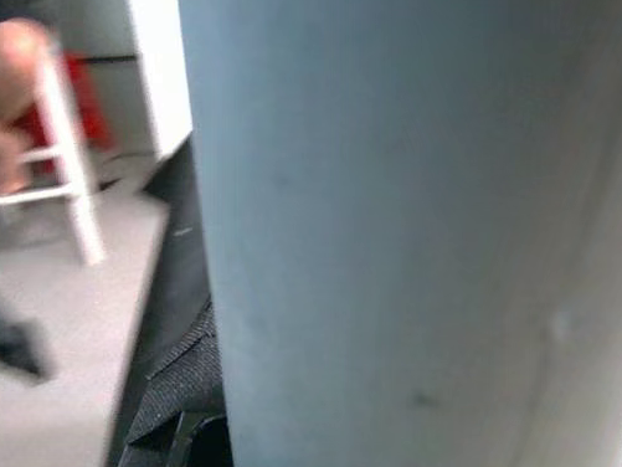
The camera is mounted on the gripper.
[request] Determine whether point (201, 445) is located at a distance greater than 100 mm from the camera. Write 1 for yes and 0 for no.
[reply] 0
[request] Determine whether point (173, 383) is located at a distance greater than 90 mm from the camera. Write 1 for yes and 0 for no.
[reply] 0
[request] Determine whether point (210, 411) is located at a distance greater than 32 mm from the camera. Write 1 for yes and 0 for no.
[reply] 1
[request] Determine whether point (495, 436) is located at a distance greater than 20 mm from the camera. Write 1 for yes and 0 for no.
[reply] 1
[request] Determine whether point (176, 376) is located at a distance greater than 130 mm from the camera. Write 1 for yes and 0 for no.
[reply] 0
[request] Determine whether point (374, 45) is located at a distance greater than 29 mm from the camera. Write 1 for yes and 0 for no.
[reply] 1
